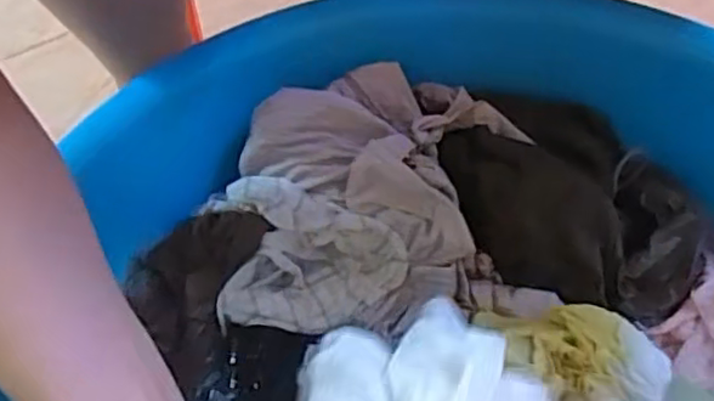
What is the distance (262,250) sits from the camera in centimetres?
45.0

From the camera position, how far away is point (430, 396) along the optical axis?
0.312 meters

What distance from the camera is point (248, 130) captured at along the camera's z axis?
19.47 inches

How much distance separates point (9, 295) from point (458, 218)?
0.795 ft

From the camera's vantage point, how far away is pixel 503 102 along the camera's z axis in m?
0.507

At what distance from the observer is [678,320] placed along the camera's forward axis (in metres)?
0.429

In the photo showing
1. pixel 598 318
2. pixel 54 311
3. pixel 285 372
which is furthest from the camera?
pixel 285 372

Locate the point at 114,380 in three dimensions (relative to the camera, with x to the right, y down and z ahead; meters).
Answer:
(-0.093, 0.069, 0.291)

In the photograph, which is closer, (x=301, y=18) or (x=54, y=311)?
(x=54, y=311)

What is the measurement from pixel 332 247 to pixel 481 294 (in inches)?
3.75

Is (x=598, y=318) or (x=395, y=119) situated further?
(x=395, y=119)

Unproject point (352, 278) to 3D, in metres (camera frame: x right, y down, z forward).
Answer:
(-0.003, 0.048, 0.464)

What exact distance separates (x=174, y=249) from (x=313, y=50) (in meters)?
0.158

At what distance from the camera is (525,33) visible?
0.504 meters

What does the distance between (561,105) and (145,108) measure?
10.46 inches

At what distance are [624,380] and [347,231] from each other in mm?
176

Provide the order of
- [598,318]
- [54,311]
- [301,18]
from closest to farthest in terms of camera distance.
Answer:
[54,311] < [598,318] < [301,18]

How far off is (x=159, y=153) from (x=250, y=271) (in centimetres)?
9.4

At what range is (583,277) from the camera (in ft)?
1.408

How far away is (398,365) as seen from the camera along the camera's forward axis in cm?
34.5

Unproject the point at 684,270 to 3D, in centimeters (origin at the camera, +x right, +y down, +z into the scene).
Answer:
(18.9, 4.0, 43.7)

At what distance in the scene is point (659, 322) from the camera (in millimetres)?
432

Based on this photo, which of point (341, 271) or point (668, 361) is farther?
point (341, 271)
